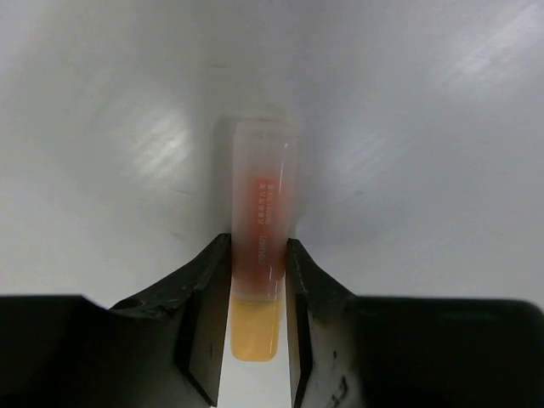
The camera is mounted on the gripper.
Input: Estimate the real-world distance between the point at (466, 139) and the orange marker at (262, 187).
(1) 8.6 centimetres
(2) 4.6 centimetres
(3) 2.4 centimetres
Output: (1) 8.6 centimetres
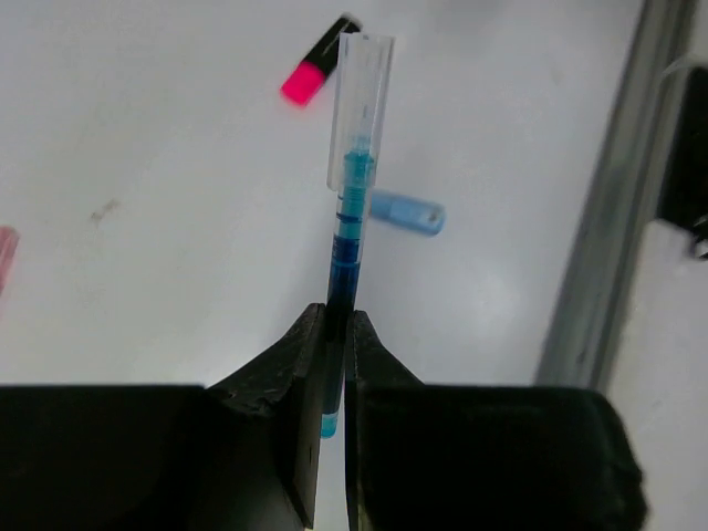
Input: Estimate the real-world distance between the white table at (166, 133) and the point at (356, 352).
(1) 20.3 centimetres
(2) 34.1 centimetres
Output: (2) 34.1 centimetres
